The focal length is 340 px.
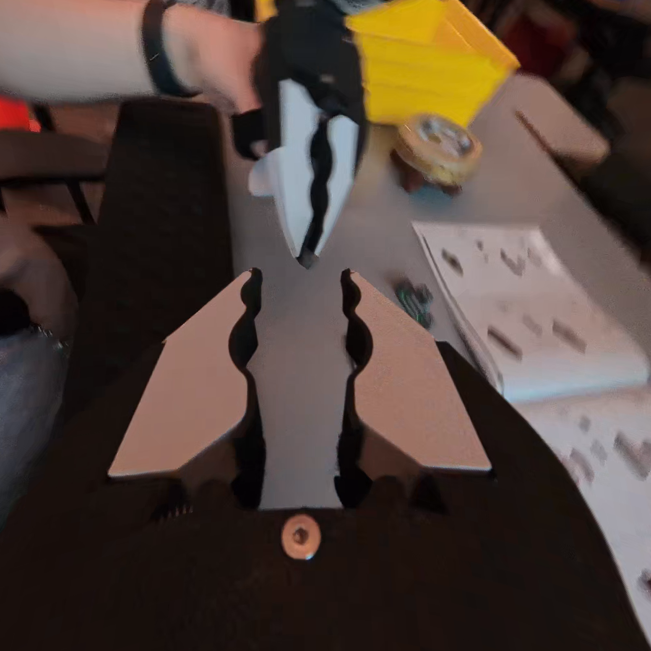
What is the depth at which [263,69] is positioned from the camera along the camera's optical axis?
18.1cm

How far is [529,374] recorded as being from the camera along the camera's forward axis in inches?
11.46

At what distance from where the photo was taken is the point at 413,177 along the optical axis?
37.5 centimetres

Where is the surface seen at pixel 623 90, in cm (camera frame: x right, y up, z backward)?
(282.1, 226.4, -322.7)

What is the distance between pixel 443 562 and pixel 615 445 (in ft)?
1.081

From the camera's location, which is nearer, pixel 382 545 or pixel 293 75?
pixel 382 545

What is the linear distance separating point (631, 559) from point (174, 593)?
328 mm

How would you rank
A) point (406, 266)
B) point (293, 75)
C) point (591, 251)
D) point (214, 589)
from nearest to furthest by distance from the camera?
1. point (214, 589)
2. point (293, 75)
3. point (406, 266)
4. point (591, 251)

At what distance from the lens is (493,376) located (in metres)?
0.279

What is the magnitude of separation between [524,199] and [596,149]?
285 mm

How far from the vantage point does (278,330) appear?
0.258 metres

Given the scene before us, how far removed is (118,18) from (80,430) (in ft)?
1.090

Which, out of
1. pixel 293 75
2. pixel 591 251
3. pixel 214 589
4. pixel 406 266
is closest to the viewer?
pixel 214 589

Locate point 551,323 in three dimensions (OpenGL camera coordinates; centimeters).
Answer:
(21.3, 0.5, -33.5)

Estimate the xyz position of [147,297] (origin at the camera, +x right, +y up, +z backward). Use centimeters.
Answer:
(-12.0, 2.0, -21.8)

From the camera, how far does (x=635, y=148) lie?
2594 millimetres

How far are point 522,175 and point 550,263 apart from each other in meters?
0.166

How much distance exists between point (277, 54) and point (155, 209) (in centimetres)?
14.5

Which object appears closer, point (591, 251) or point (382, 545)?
point (382, 545)

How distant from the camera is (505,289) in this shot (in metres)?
0.350

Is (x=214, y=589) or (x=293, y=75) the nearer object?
(x=214, y=589)

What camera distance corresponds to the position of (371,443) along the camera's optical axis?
2.84 inches

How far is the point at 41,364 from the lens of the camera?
8.77 inches
